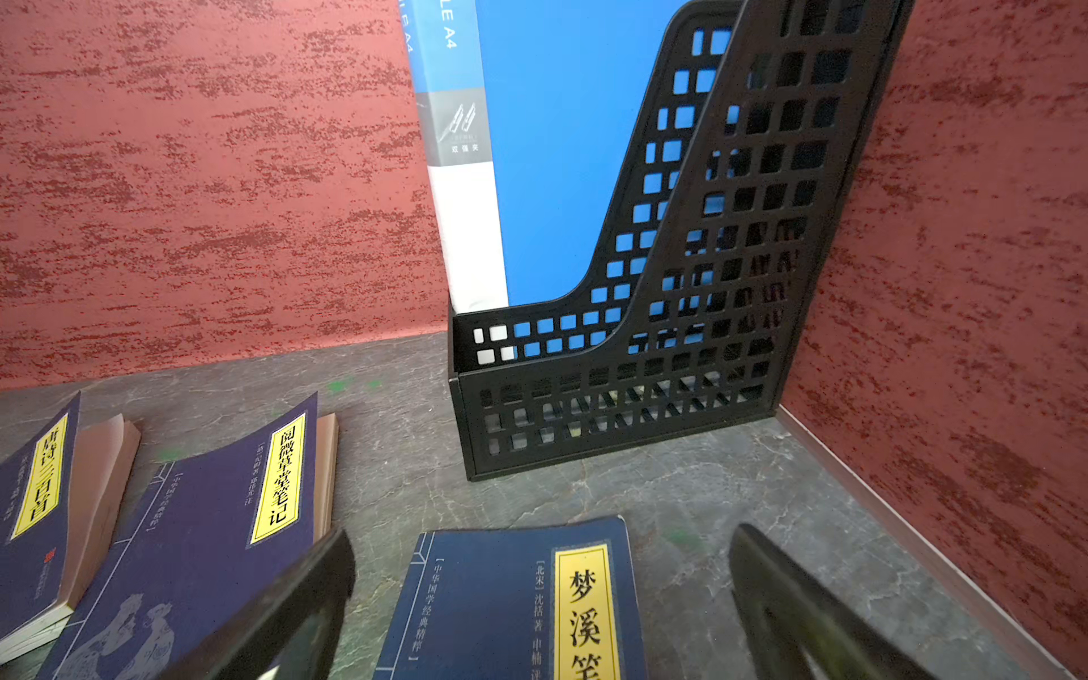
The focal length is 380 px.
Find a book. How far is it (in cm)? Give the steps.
Pixel: (519, 603)
Endpoints: (399, 598), (636, 598)
Size in the image = 636 - 399 = 237 px
Actual size: about 13.1 cm
Distance from the camera = focal length * actual size / size in the image = 380 * 13.1 / 237 = 21.0 cm
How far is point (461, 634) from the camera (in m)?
0.197
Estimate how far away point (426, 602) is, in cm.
21.3
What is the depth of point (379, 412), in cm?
36.5
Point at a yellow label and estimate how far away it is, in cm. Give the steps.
Pixel: (587, 653)
Endpoints: (554, 612), (613, 611)
Size in the image = sqrt((613 - 554)^2 + (612 - 611)^2) = 59 px
Actual size: about 3.0 cm
Distance from the camera = focal length * actual size / size in the image = 380 * 3.0 / 59 = 19.3 cm
